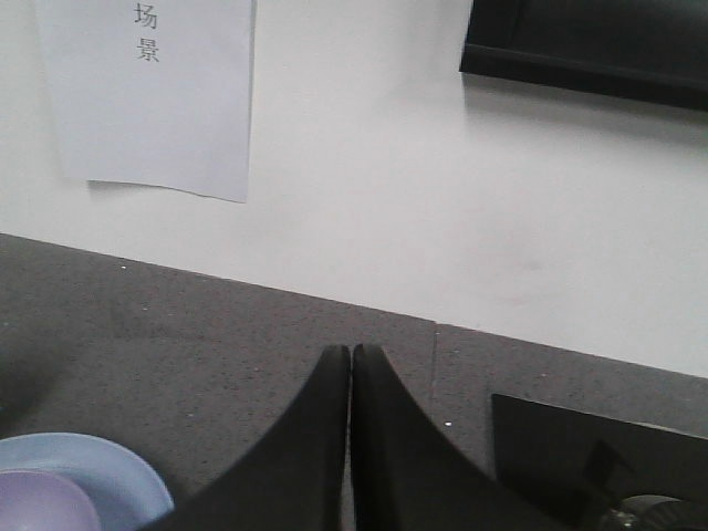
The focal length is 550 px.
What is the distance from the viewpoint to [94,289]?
0.642 metres

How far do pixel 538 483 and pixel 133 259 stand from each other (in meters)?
0.529

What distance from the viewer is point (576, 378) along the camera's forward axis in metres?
0.595

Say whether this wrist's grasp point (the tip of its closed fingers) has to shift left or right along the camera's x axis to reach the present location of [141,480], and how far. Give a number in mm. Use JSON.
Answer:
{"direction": "left", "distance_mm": 160}

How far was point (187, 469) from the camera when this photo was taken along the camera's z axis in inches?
17.85

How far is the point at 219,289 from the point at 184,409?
0.189 metres

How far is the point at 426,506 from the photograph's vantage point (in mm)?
62

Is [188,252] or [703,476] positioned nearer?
[703,476]

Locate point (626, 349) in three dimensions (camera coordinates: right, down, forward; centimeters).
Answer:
(30.7, 11.5, 62.3)

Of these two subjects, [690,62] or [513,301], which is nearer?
[690,62]

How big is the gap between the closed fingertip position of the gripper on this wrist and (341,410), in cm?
3.3

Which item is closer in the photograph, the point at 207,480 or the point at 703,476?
the point at 207,480

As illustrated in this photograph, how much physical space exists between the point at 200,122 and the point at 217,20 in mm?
105

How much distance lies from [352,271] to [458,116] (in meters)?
0.218

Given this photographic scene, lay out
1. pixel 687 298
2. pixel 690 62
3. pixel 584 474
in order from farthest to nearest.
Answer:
pixel 687 298 → pixel 584 474 → pixel 690 62

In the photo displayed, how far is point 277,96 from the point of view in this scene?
0.557 metres

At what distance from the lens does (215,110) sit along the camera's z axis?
569mm

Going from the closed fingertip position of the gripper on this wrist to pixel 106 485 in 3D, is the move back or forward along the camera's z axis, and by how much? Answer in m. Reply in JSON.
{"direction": "forward", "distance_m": 0.297}

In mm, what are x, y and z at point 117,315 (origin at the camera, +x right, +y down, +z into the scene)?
(-262, 76, 608)

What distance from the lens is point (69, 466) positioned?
425 millimetres

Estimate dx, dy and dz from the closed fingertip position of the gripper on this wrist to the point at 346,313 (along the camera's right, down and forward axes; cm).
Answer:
(-0.9, 4.9, 53.1)

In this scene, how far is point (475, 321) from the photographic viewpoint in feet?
2.118

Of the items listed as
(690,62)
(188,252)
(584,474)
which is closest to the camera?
(690,62)

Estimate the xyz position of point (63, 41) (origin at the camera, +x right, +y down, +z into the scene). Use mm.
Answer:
(-293, -208, 555)

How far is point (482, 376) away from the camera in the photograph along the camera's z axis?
0.584 meters

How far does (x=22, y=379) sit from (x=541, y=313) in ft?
1.756

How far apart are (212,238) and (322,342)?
0.187 meters
